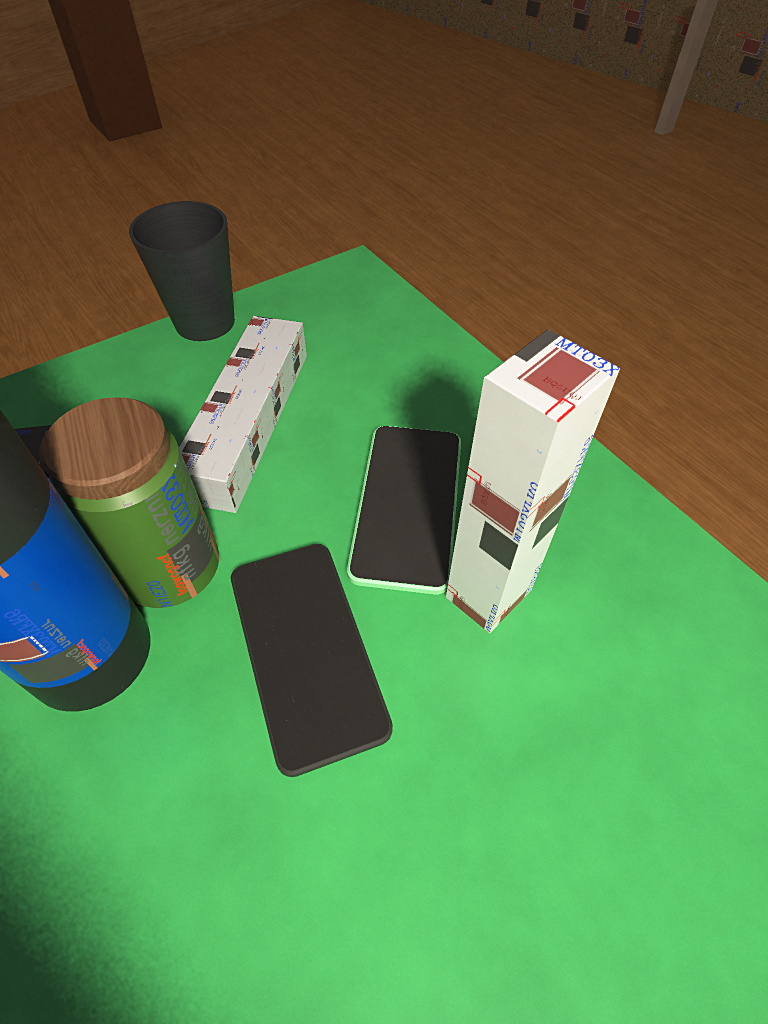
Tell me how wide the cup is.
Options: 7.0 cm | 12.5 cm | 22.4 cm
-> 7.0 cm
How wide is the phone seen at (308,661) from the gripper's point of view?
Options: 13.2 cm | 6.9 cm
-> 6.9 cm
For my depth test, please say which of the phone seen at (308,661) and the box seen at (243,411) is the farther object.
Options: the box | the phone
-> the box
